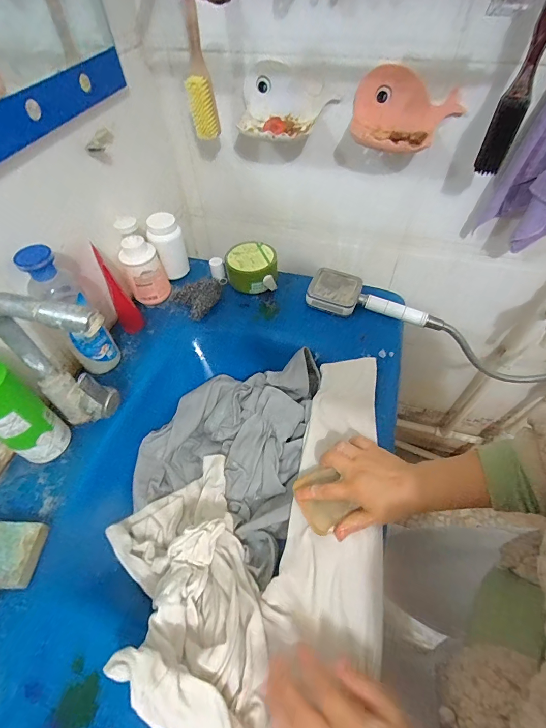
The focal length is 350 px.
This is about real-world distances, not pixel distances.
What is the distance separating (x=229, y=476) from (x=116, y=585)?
0.19 m

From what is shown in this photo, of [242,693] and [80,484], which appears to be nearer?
[242,693]

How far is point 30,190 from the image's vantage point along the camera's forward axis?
0.46m

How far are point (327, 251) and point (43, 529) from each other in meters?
0.70

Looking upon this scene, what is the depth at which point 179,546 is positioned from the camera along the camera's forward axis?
1.433ft

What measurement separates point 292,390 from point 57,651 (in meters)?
0.42

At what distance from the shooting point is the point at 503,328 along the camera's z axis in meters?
0.80

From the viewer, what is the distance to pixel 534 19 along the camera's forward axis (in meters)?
0.38

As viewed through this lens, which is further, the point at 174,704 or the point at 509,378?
the point at 509,378

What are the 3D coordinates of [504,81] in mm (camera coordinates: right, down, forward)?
(320, -390, 472)

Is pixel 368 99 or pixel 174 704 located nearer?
pixel 174 704

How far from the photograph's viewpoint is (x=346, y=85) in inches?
20.89

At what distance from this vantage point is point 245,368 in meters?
0.67

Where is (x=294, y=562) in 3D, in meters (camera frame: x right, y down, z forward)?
(0.027, 0.239, 0.429)

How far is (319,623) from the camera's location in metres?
0.38

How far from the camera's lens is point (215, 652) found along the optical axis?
35.2cm

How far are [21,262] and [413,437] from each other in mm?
1190

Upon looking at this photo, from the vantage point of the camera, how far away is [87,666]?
0.38 metres

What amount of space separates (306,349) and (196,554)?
0.34m

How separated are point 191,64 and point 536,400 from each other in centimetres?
107.3

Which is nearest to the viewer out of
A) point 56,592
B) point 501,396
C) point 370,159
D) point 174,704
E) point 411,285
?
point 174,704

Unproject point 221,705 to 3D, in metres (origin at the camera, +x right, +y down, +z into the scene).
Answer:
(-0.045, 0.301, 0.318)

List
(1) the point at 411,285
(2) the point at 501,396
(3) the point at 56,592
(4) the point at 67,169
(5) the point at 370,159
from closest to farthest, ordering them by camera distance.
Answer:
(3) the point at 56,592
(4) the point at 67,169
(5) the point at 370,159
(1) the point at 411,285
(2) the point at 501,396
